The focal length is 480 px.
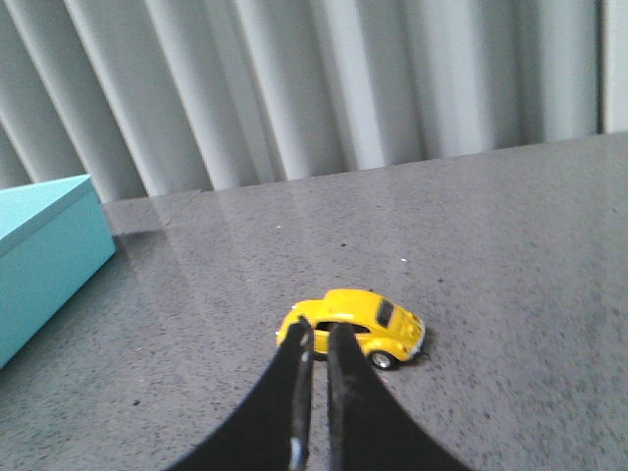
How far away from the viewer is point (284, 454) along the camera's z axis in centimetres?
6.5

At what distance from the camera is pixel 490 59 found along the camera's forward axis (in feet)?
1.945

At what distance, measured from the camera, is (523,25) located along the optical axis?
58.7 cm

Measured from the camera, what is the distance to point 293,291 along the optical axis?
442mm

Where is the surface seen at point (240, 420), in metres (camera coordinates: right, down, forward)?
(-0.012, 0.030, 0.074)

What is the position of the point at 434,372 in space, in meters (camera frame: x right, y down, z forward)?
(0.077, 0.097, 0.318)

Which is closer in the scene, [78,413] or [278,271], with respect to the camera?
[78,413]

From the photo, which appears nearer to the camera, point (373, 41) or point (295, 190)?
point (373, 41)

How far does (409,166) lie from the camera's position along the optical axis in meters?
0.649

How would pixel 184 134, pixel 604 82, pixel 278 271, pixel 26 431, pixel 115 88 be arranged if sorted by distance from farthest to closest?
pixel 184 134
pixel 115 88
pixel 604 82
pixel 278 271
pixel 26 431

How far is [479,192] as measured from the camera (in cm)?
53.0

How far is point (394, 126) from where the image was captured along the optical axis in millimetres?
663

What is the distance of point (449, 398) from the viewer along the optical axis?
0.975 ft

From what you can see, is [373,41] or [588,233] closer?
[588,233]

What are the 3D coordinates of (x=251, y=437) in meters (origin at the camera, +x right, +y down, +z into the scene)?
(-0.009, 0.030, 0.069)

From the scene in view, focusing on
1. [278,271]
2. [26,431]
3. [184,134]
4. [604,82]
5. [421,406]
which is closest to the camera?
[421,406]

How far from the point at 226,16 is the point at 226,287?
391 millimetres

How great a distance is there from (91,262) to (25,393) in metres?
0.197

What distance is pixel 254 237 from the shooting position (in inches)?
22.15

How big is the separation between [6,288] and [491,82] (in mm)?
579

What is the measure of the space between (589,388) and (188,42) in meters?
0.609

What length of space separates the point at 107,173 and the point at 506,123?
2.021ft

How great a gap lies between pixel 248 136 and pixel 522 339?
20.49 inches
